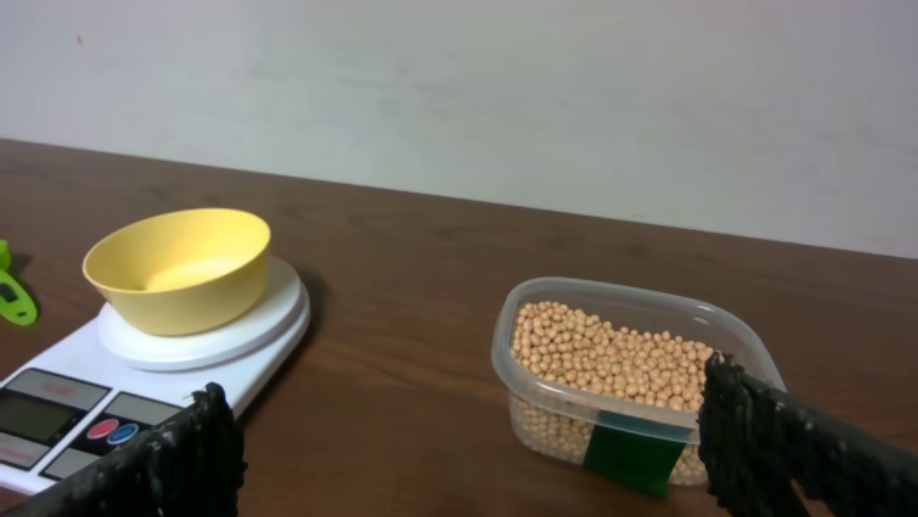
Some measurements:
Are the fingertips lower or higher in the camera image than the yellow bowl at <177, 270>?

lower

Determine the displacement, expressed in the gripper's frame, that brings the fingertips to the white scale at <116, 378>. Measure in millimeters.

left by 220, down by 125, forward by 165

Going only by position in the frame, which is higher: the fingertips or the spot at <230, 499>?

the fingertips

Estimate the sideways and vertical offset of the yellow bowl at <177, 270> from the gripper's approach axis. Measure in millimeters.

left by 226, down by 95

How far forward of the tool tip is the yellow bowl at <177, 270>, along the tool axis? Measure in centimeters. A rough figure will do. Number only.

26

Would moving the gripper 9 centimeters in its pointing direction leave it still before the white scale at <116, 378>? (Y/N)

Y

